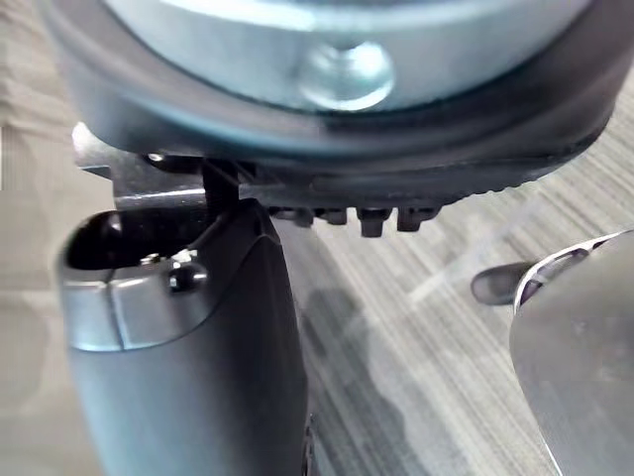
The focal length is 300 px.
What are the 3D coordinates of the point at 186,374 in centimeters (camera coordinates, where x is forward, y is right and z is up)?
(5.1, -2.3, -2.3)

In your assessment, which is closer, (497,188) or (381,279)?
(497,188)

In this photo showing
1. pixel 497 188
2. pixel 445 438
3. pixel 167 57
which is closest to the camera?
pixel 167 57

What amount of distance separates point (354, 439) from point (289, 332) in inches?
24.56

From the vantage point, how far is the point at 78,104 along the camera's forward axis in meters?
0.06

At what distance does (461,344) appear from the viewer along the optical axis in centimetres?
55.6

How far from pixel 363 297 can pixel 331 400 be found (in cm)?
21.9

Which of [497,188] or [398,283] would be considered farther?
[398,283]

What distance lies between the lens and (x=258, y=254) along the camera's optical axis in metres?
0.07

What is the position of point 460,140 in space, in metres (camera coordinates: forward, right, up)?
(0.059, 0.027, 0.020)

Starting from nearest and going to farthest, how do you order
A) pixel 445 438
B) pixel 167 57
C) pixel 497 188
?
pixel 167 57
pixel 497 188
pixel 445 438

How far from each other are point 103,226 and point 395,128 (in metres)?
0.06

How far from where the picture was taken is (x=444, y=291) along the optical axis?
587 mm

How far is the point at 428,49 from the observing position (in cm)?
4.7

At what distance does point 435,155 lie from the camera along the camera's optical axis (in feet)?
0.20

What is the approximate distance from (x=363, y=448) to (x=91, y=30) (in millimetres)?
686

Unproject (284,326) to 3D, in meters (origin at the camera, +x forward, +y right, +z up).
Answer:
(0.073, -0.009, -0.021)

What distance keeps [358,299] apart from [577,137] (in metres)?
0.60

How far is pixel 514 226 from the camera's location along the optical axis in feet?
1.85

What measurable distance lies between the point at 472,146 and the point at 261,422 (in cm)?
7.2

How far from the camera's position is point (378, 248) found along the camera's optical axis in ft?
2.15

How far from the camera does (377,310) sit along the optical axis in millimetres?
626
